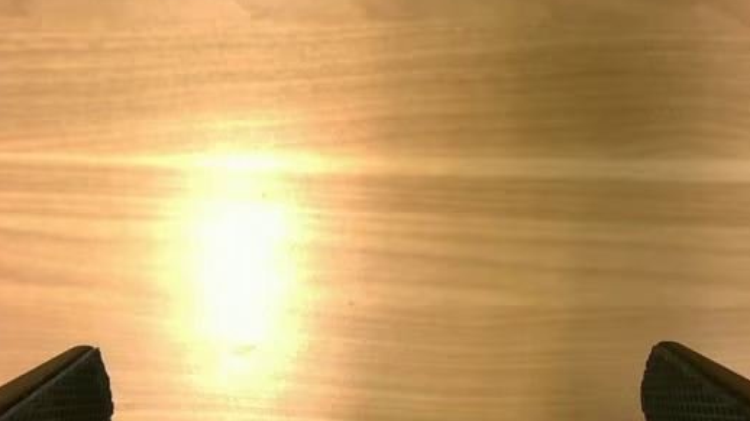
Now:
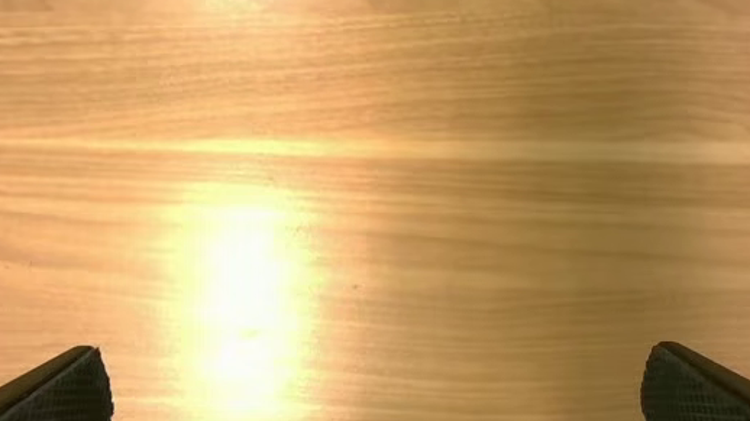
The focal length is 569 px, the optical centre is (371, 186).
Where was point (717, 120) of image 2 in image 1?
[725, 137]
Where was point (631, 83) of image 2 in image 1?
[639, 97]
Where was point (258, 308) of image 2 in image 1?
[253, 325]
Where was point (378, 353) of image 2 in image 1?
[374, 369]
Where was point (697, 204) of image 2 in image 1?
[699, 222]
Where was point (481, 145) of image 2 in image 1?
[481, 161]
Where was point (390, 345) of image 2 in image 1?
[385, 360]
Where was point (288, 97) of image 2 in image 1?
[281, 110]
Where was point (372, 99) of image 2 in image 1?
[369, 112]
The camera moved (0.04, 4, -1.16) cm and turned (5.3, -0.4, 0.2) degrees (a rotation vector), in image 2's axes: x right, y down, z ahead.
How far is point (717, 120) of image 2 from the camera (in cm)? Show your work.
Match in image 1: (725, 137)
Lens distortion: small
Without the rotation = (725, 137) rotated by (-5.3, 0.4, -0.2) degrees = (729, 188)
Shift in y = 188 - 120 = 68 px
Pixels from centre = 188 - 186 = 2 px
Depth = (focal length * move down - pixels from centre * move ahead) / shift = (569 * 4 - 2 * (-1.16)) / 68 = (2276 - (-2.32)) / 68 = 2278.32 / 68 = 33.5 cm
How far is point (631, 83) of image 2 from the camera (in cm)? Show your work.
Match in image 1: (639, 97)
Lens distortion: small
Without the rotation = (639, 97) rotated by (-5.3, 0.4, -0.2) degrees = (641, 149)
Shift in y = 149 - 83 = 66 px
Pixels from centre = 149 - 186 = -37 px
Depth = (focal length * move down - pixels from centre * move ahead) / shift = (569 * 4 - (-37) * (-1.16)) / 66 = (2276 - 42.92) / 66 = 2233.08 / 66 = 33.8 cm
